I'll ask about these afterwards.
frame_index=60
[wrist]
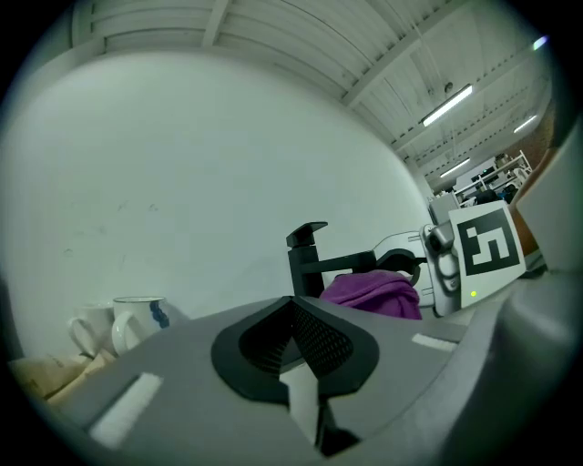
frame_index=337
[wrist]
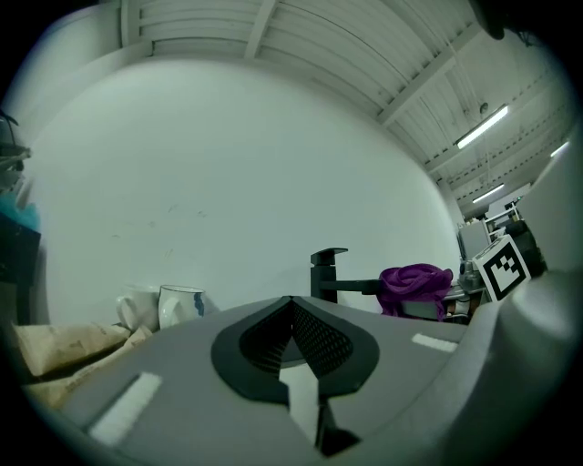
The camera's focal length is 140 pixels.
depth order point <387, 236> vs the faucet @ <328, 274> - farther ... point <387, 236>
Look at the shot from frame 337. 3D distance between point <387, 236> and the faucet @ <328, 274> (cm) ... 40.7
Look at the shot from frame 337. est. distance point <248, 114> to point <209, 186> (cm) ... 39.1
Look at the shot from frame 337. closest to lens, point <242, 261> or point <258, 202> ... point <242, 261>
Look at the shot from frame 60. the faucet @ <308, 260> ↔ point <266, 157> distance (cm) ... 30.9
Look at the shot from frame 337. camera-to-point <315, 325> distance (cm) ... 7.3
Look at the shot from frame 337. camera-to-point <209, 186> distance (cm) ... 29.7
